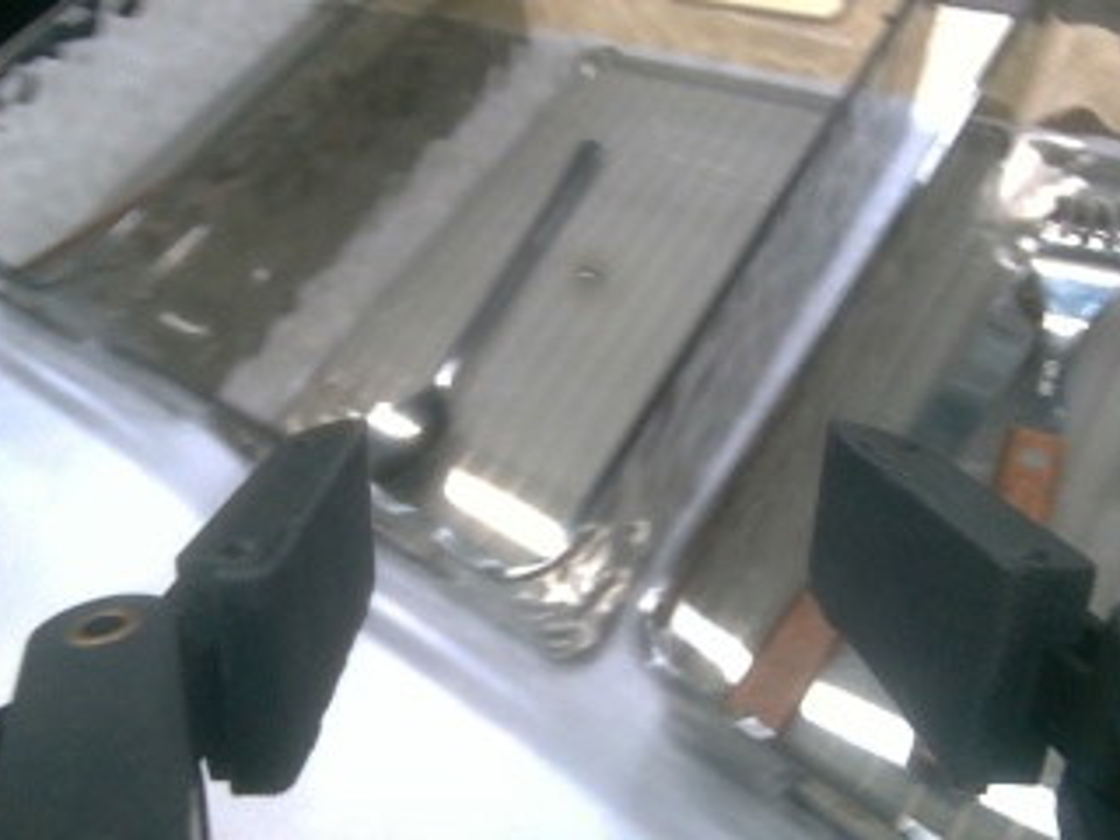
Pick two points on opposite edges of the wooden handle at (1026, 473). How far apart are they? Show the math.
Real size ≈ 1.6 cm
Edge pixels: (999, 468), (1057, 479)
Size in the image = √((1057 - 999)² + (479 - 468)²) = 59 px
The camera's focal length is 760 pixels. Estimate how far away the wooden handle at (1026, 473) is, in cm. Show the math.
Depth = focal length × real size / size in the image = 760 × 1.6 / 59 = 20.6 cm
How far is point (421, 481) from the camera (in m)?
0.256
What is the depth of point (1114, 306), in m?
0.238
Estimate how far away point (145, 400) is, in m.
0.304
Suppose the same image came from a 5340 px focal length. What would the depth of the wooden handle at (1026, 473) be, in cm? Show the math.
Depth = focal length × real size / size in the image = 5340 × 1.6 / 59 = 144.8 cm
